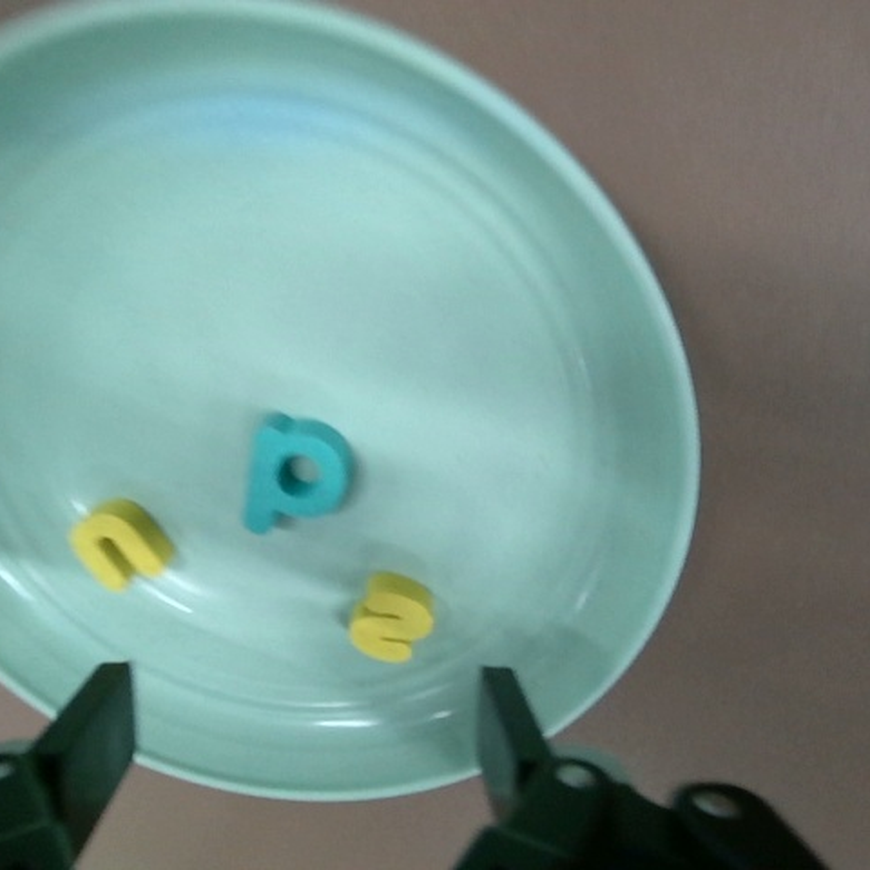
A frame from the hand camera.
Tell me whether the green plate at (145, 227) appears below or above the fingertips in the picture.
above
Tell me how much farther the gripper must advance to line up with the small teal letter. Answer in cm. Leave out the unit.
2
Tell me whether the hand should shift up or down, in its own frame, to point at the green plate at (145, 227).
up
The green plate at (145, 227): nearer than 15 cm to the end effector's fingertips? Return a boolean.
true
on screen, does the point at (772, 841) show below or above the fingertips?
below
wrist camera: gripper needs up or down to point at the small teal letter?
up
